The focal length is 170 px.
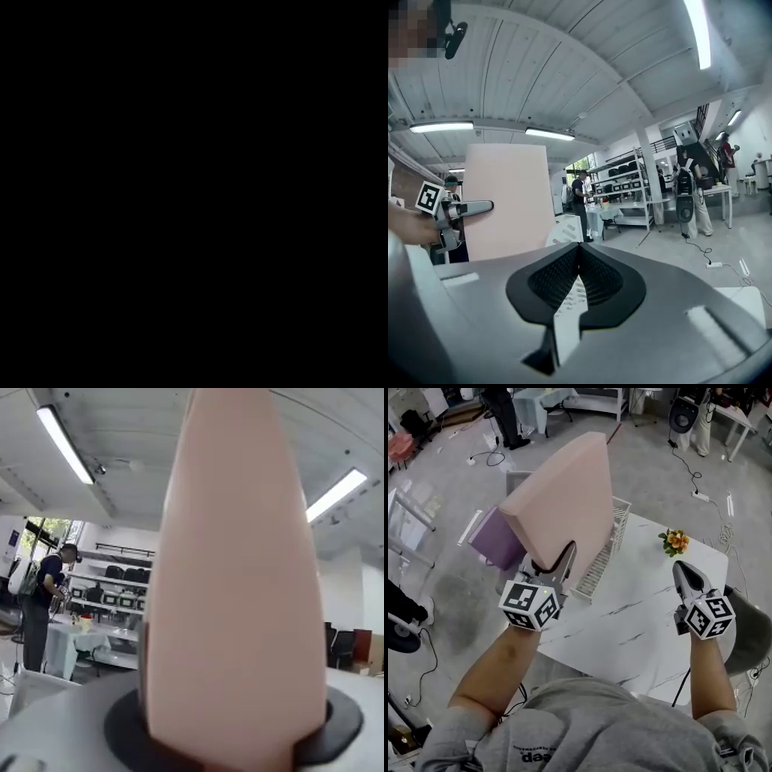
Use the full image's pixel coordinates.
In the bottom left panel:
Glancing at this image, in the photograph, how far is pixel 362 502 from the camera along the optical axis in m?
1.548

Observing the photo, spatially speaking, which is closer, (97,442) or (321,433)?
(321,433)

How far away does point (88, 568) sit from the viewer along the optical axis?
787.0 cm

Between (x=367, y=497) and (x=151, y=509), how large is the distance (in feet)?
11.788

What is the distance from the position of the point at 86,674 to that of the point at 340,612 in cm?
483.1

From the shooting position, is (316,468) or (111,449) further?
(111,449)

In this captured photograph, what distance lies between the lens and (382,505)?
148.5 centimetres

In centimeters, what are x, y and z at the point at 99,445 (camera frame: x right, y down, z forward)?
(-123.8, -165.7, 179.1)

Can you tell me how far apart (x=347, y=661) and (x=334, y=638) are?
509 mm

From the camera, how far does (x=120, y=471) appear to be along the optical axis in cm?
228.0

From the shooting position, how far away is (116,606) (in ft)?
9.219

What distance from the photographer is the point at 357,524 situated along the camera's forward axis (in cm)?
211.0

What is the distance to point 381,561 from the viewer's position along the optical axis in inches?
100.92

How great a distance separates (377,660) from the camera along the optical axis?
6.723 feet

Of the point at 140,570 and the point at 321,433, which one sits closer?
the point at 321,433

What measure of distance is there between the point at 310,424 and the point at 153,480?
2.145 metres

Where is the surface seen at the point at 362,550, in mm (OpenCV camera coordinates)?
(3570, -626, 2563)

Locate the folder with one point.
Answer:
[236,570]
